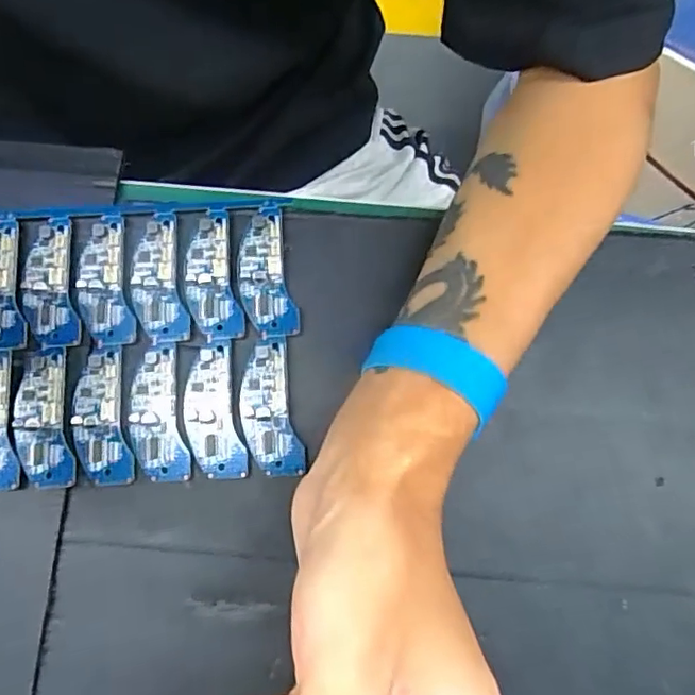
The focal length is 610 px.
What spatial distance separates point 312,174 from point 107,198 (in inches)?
8.56

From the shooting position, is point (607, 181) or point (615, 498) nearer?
point (607, 181)

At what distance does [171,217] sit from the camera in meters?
0.299

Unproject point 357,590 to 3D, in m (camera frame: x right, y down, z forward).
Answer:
(0.003, 0.069, 0.178)

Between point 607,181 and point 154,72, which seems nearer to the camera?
point 607,181

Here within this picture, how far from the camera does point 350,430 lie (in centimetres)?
22.2

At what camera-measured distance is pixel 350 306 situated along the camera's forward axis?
0.304 meters

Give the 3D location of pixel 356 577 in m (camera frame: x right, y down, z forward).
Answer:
(0.002, 0.066, 0.180)

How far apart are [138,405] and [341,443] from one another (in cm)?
11.5

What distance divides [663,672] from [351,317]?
20.7cm

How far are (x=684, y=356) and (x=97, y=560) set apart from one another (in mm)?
291

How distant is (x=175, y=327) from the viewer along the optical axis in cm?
29.0

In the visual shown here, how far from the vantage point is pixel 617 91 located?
264 millimetres

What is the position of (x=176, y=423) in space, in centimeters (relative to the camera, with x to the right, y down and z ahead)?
(-8.0, 3.5, 28.3)

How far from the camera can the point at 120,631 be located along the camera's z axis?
27.2 cm

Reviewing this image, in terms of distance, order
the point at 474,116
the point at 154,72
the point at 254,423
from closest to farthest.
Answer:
the point at 254,423 < the point at 154,72 < the point at 474,116

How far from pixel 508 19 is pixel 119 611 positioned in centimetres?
31.0

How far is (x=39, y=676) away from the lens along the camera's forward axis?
26.6 centimetres

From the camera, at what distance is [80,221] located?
0.974ft

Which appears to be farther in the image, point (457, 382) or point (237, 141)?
point (237, 141)

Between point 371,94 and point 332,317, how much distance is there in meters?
0.291

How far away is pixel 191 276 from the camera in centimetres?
29.2

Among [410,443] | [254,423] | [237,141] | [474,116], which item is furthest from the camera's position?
[474,116]
